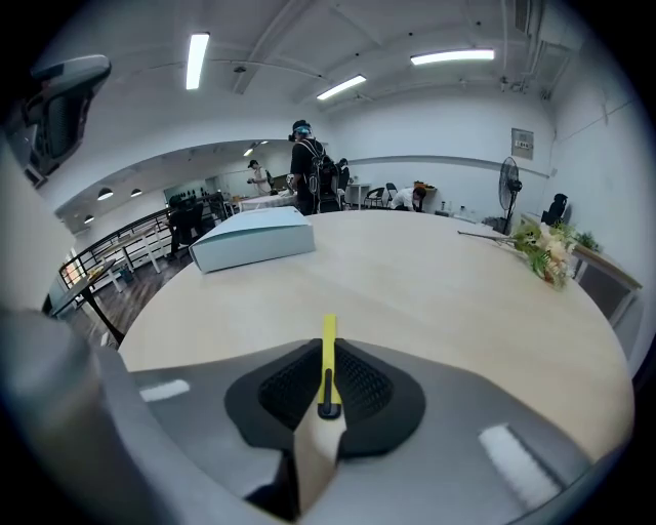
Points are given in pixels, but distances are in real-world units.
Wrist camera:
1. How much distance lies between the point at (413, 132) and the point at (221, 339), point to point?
The real-world distance between the point at (413, 132) and the point at (221, 339) is approximately 473 centimeters.
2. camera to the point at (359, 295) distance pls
The image puts the point at (359, 295) at a depth of 20 centimeters.
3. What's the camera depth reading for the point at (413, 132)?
The scene depth at the point at (413, 132) is 283 centimeters.
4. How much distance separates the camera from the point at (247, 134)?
Looking through the camera, the point at (247, 134) is about 280 centimeters away.
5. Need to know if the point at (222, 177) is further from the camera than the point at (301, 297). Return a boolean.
true
